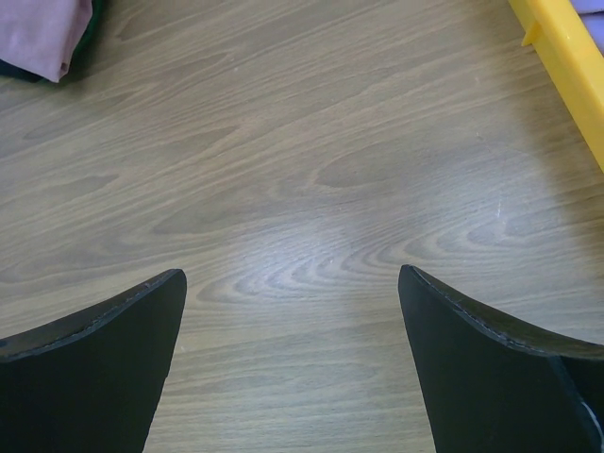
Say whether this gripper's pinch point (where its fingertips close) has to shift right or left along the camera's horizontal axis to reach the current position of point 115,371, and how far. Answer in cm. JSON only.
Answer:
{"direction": "left", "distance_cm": 4.3}

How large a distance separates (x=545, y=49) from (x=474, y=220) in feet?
0.37

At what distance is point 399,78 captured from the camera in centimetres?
27.7

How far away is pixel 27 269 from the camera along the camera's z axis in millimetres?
382

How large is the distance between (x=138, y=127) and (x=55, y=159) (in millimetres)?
111

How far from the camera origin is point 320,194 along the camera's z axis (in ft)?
0.94

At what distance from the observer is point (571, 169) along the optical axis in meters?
0.23

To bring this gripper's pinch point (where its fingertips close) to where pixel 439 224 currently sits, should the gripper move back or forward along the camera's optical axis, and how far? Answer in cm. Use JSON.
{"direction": "forward", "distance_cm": 10.5}

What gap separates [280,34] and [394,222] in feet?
0.62

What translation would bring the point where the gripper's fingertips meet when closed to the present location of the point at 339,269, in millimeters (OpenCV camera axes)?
(31, 10, 125)

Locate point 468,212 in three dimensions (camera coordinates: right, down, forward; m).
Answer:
(0.110, -0.011, 0.249)

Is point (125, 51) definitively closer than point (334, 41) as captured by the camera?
No

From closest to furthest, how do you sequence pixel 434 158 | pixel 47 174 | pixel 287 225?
pixel 434 158 → pixel 287 225 → pixel 47 174

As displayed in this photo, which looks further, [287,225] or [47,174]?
[47,174]

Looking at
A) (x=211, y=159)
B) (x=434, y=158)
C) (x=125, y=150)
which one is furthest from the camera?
(x=125, y=150)

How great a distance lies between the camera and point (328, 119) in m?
0.29

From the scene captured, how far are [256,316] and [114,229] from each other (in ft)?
0.55

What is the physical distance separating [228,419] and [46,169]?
0.32 metres

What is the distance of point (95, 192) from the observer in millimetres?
364

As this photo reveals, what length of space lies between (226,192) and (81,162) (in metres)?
0.18

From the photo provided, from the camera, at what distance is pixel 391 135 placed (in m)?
0.27

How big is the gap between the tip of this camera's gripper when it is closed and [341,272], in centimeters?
12.9

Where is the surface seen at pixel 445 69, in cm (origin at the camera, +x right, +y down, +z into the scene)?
(10.2, -11.5, 26.6)

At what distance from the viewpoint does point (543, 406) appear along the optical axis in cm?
6.1

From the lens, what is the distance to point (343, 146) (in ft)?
0.93

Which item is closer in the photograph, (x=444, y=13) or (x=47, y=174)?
(x=444, y=13)

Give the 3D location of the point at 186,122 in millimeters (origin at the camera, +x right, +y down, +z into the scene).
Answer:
(-107, -97, 338)
